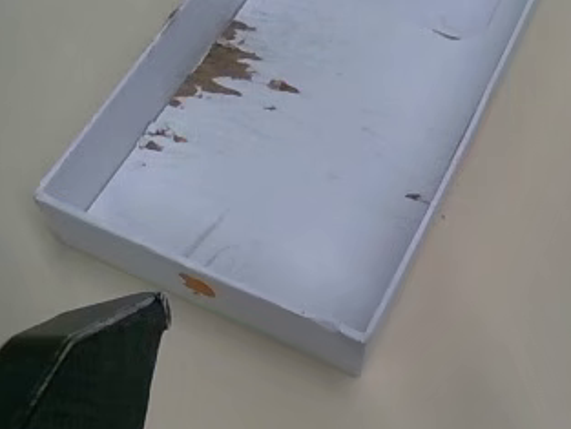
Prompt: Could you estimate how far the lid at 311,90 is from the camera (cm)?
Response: 24.9

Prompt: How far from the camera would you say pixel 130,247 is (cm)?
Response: 19.4

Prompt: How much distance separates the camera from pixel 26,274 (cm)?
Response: 21.1

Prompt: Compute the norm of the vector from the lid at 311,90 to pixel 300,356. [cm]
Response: 9.5

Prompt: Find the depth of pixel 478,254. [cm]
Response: 21.0

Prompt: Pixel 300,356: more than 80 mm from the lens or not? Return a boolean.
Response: true

